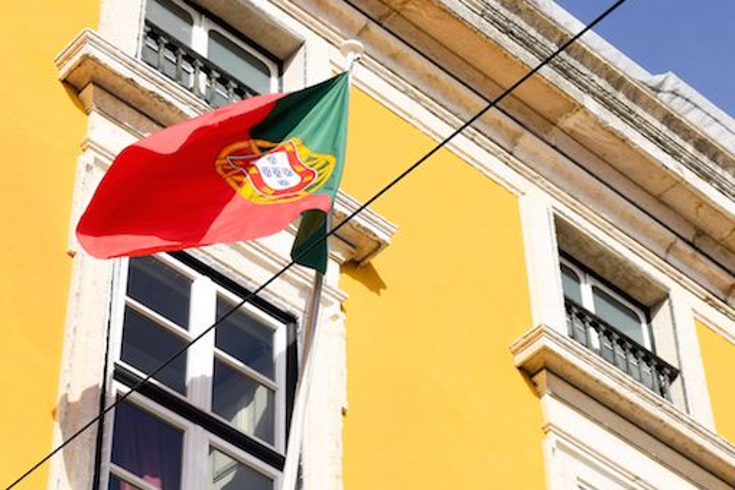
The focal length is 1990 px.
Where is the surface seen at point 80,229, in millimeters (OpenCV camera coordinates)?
(-1185, -66, 8159)

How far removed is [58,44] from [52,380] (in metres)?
2.13

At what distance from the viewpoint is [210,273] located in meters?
9.30

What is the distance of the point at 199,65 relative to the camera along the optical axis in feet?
34.8

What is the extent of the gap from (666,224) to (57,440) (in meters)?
6.11

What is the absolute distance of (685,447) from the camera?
1129 centimetres

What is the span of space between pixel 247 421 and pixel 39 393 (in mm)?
1292

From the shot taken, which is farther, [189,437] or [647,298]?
[647,298]

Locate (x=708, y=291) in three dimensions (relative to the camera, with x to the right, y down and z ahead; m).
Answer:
(2.22, 0.30, 13.10)

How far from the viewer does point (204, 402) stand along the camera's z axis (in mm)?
8751

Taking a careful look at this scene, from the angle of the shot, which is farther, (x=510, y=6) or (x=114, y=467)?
(x=510, y=6)

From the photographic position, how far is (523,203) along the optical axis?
1216cm

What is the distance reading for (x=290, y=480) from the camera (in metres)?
7.81

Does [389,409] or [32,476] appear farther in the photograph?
[389,409]

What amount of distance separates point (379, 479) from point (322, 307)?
94 cm

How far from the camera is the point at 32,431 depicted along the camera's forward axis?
25.8 ft

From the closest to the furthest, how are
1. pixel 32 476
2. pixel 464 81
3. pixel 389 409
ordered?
pixel 32 476 → pixel 389 409 → pixel 464 81

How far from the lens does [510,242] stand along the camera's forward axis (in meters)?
11.8

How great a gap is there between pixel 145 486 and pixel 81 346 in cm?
66

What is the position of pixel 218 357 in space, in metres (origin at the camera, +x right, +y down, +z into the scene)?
(-0.68, 0.51, 9.05)

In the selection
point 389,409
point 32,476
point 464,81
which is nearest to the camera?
point 32,476

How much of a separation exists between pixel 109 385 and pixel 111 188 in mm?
842

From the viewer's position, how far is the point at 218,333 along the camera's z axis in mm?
9255
